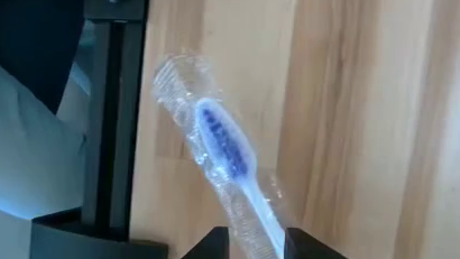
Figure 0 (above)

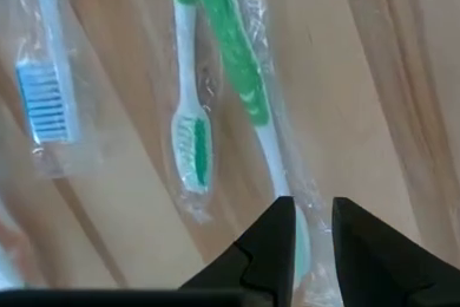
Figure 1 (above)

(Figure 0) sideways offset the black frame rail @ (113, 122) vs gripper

0.052 m left

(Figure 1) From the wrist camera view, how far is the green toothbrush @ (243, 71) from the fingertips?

0.054 m

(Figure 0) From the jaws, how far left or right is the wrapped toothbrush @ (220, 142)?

0.011 m left

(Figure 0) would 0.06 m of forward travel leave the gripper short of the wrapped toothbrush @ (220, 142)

no

